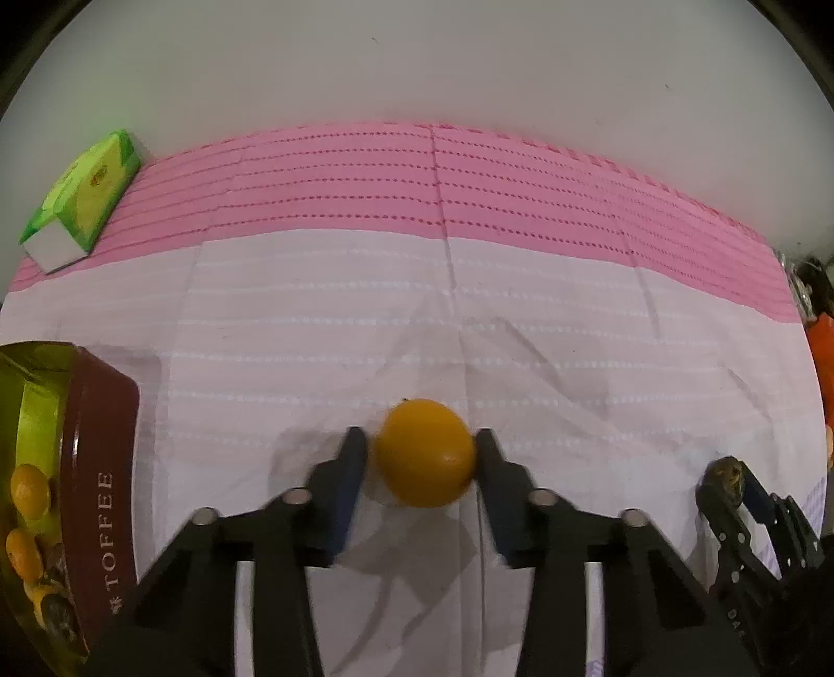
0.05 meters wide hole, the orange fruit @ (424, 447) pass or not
Yep.
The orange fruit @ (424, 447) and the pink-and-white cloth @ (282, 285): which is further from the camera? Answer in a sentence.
For the orange fruit @ (424, 447) versus the pink-and-white cloth @ (282, 285), the deeper object is the pink-and-white cloth.
